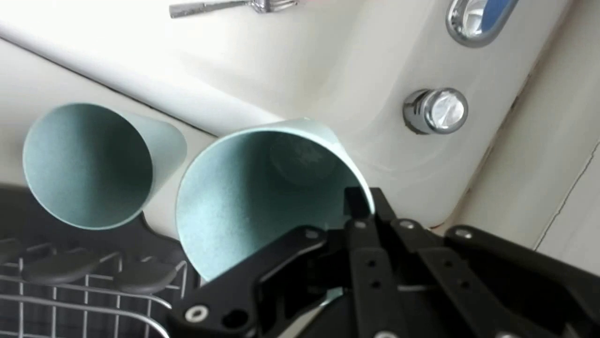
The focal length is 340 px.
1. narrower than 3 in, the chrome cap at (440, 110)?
Yes
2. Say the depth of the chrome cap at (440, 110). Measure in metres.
0.298 m
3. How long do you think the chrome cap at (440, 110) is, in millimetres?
63 mm
